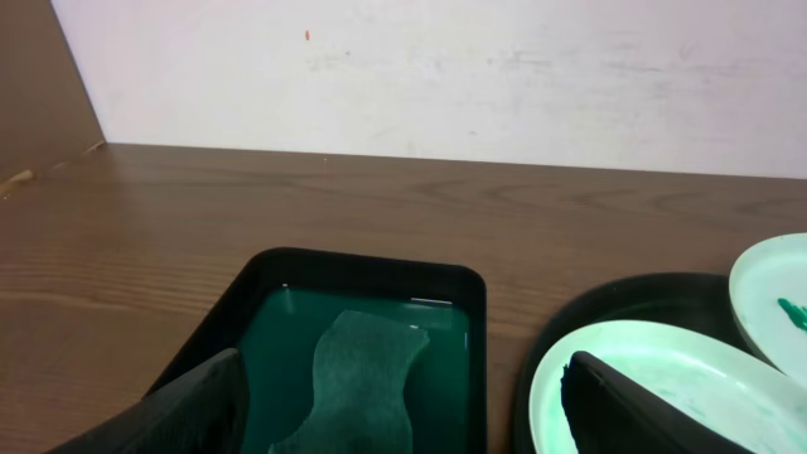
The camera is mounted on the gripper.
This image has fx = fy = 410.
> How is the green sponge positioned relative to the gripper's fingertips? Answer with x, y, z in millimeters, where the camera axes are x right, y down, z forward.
(-24, 45, 175)
